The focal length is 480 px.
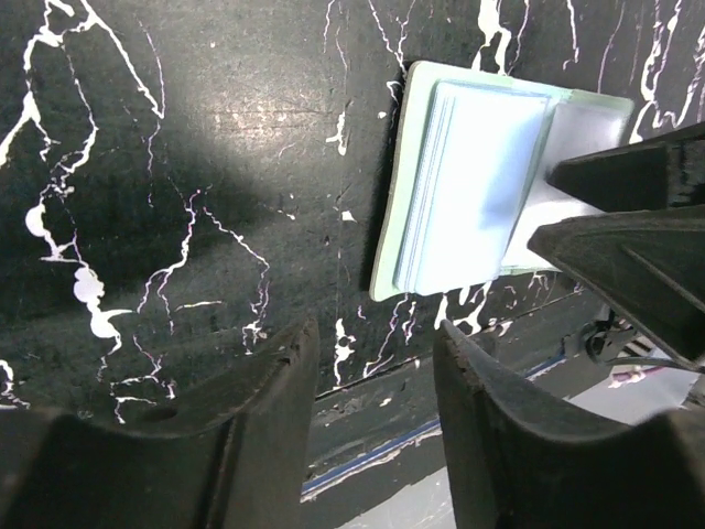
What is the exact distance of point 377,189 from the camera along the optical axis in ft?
0.662

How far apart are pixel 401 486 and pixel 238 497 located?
285 mm

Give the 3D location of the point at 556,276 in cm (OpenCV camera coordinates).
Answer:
(13.8, 0.8, 31.2)

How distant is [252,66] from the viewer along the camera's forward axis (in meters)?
0.154

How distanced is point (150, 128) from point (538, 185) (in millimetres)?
185

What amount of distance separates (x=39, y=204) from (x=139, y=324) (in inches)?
2.09

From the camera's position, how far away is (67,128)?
0.451 feet

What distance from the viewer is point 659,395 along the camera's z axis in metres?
0.574

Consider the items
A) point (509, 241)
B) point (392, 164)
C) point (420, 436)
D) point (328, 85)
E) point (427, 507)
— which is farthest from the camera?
point (427, 507)

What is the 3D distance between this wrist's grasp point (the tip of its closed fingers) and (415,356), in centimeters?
13.1

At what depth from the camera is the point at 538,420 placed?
0.068m

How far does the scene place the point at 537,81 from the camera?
0.724 feet

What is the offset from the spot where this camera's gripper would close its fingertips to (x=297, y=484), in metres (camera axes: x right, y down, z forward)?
(-0.021, 0.040, -0.021)

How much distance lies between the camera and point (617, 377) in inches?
18.18

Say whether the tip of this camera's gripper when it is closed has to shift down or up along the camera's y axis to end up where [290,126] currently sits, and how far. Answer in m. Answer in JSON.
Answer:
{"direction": "up", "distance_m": 0.068}

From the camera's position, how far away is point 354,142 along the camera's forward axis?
0.186m

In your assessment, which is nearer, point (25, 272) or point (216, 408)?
point (216, 408)

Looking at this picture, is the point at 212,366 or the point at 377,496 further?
the point at 377,496

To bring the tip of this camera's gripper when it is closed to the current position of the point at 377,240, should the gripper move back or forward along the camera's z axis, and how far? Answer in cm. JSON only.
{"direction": "forward", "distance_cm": 6.6}

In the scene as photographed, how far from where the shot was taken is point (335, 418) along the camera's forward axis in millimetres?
260

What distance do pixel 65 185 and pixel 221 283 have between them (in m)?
0.062

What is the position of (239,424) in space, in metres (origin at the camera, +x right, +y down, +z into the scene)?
(-0.018, 0.025, 0.076)

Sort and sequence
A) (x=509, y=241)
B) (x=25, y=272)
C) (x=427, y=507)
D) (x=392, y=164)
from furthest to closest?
(x=427, y=507) → (x=509, y=241) → (x=392, y=164) → (x=25, y=272)

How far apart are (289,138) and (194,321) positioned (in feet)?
0.256

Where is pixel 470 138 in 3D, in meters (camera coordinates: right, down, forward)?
(0.051, -0.054, 0.200)
